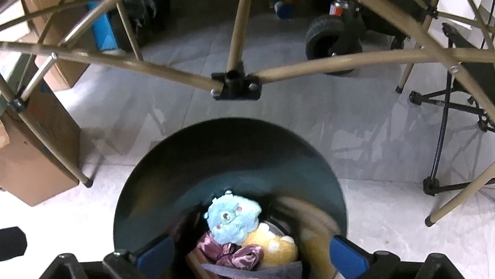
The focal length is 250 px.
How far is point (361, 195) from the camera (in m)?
0.520
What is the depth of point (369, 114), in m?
0.631
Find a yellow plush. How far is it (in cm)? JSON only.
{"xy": [279, 250], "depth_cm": 41.8}
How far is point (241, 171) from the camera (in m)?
0.368
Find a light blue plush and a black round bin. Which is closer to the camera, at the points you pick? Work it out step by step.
Light blue plush: pixel (233, 220), depth ≈ 40.7 cm
Black round bin: pixel (231, 163), depth ≈ 35.0 cm
Depths: 35.0 < 40.7
Answer: black round bin
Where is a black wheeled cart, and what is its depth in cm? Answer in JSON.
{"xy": [334, 37], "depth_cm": 60.5}
